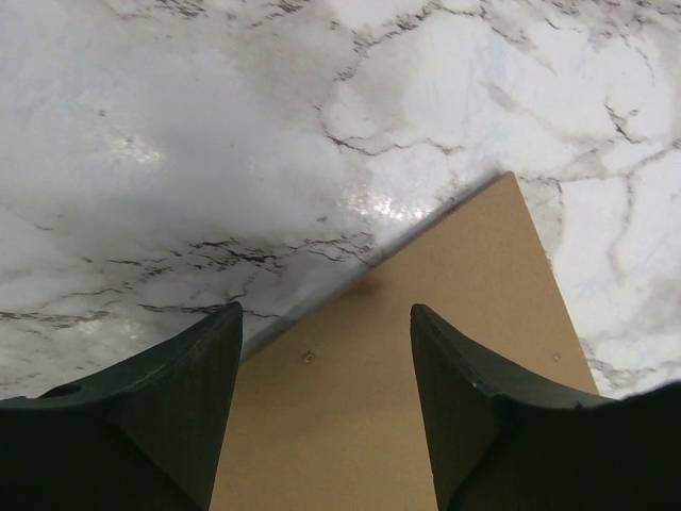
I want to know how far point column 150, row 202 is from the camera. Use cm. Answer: 13.4 cm
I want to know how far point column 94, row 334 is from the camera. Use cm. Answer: 14.0 cm
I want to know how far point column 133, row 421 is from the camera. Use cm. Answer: 7.1 cm
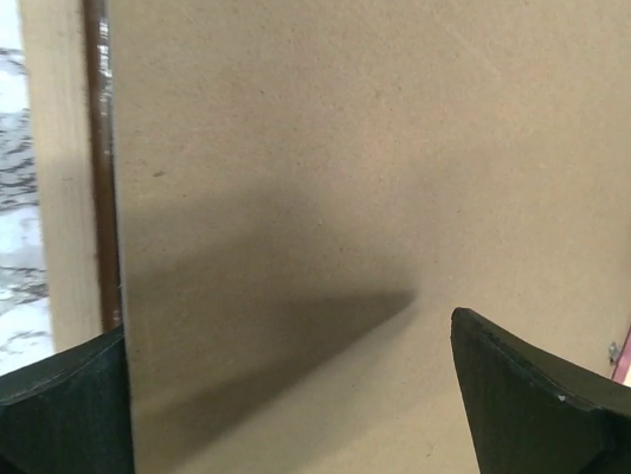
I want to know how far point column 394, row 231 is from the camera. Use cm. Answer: 16.1 cm
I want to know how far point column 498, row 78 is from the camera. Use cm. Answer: 16.5 cm
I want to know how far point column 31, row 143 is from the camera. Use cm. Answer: 15.2 cm
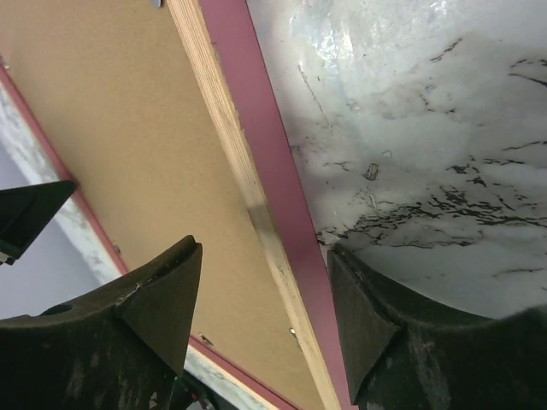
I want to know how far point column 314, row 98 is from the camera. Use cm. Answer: 11.7 cm
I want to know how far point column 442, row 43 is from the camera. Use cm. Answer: 8.3 cm
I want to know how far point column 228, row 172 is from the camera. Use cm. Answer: 16.0 cm
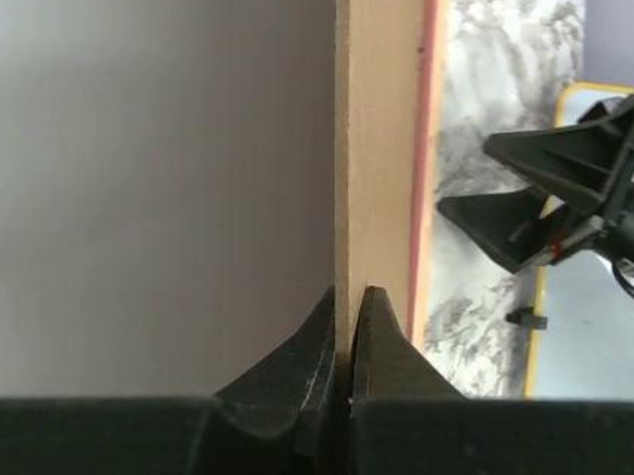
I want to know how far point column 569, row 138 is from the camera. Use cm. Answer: 36.9 cm
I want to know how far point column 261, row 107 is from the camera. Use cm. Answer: 30.1 cm
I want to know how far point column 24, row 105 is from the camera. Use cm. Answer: 21.8 cm
